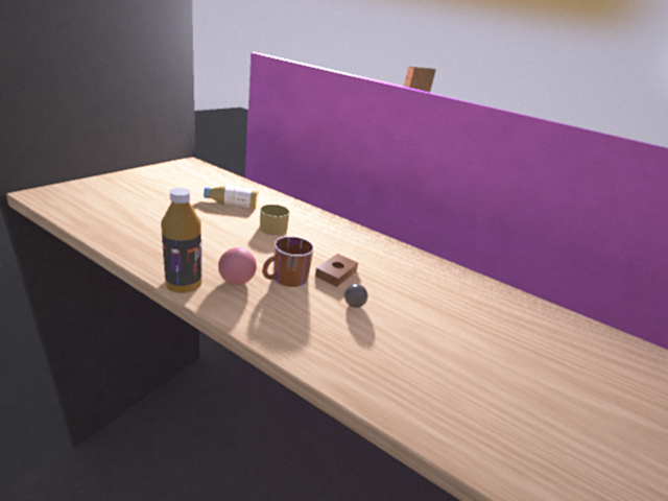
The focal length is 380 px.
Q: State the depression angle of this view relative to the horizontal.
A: approx. 29°
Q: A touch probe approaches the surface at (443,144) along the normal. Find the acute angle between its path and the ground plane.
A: approx. 0°
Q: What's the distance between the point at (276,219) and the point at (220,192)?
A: approx. 18.8 centimeters
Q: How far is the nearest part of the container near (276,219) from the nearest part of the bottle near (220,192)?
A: approx. 6.3 centimeters
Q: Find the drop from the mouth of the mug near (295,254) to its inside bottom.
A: approx. 6.7 centimeters
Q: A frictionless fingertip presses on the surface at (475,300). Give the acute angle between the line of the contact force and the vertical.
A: approx. 0°
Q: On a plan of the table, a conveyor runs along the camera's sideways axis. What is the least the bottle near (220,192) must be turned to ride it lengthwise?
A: approx. 1°
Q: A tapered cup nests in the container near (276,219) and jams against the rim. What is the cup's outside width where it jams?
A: approx. 6.5 centimeters
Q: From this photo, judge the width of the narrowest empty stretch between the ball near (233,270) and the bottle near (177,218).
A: approx. 2.6 centimeters
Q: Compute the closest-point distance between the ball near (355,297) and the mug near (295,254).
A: approx. 8.0 centimeters
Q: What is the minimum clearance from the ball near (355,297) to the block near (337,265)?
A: approx. 3.6 centimeters
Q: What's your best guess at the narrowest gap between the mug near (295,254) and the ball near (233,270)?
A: approx. 1.2 centimeters
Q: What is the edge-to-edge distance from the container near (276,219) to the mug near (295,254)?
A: approx. 12.7 centimeters
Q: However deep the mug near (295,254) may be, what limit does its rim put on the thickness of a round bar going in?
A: approx. 6.9 centimeters
